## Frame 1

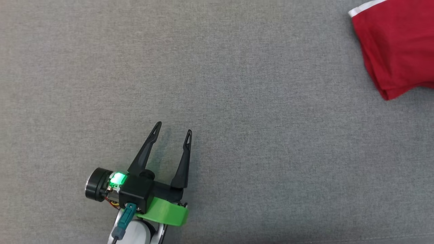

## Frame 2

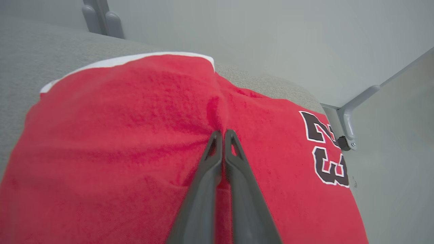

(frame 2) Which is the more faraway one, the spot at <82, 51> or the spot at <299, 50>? the spot at <299, 50>
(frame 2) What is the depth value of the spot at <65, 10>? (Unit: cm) 46.5 cm
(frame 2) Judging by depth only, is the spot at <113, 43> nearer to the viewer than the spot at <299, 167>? no
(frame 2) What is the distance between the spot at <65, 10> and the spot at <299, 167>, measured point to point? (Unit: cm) 71.6 cm
